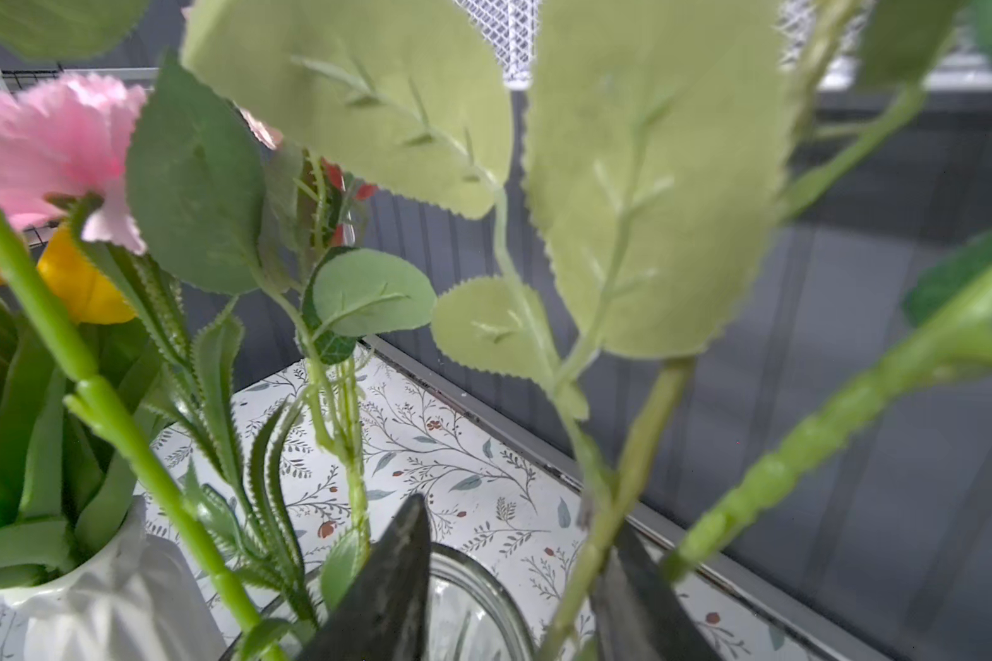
- Compared with the white ribbed vase at x=126, y=609, is the ruffled pale pink bloom at x=55, y=133 farther from the camera or closer to it? Return JSON.
- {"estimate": "closer"}
- If a person nudged the white ribbed vase at x=126, y=609 into line with the gripper, toward which side of the image would they nudge it? Return JSON.
- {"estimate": "right"}
- Tell me: right or left, which direction moves the gripper away from the ruffled pale pink bloom at x=55, y=133? Return JSON.
- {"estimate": "right"}
